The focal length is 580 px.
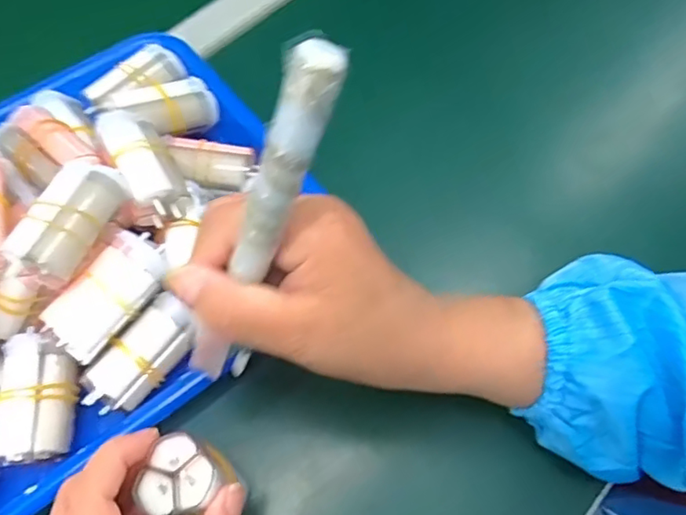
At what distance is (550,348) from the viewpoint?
27.0 cm

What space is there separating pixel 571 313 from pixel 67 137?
29.0 centimetres

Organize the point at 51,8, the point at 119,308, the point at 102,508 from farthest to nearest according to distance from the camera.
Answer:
the point at 51,8
the point at 119,308
the point at 102,508

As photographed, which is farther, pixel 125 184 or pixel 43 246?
pixel 125 184

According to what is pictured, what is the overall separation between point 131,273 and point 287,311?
0.356ft

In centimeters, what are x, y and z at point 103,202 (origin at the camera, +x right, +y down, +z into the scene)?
(-12.3, -2.8, 29.6)

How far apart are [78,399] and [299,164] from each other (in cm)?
20.3

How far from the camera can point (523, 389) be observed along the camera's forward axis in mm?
275

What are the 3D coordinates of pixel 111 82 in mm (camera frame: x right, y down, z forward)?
(-158, -119, 393)

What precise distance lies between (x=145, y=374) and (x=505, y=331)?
0.19 m

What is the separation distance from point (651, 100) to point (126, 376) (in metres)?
1.48

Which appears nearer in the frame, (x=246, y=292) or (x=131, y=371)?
(x=246, y=292)

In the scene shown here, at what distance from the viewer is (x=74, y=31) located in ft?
4.76

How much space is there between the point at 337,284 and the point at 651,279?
0.15 m

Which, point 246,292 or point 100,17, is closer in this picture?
point 246,292

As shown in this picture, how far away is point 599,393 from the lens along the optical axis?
10.07 inches

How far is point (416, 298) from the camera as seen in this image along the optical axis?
10.15 inches

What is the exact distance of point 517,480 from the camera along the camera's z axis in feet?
1.05

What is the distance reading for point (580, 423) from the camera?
0.27 metres

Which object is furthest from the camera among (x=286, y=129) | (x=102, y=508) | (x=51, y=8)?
(x=51, y=8)

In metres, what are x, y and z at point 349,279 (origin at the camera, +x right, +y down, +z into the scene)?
(0.003, 0.009, 0.236)

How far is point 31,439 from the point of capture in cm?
28.9

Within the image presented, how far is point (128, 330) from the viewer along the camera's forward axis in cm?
31.0
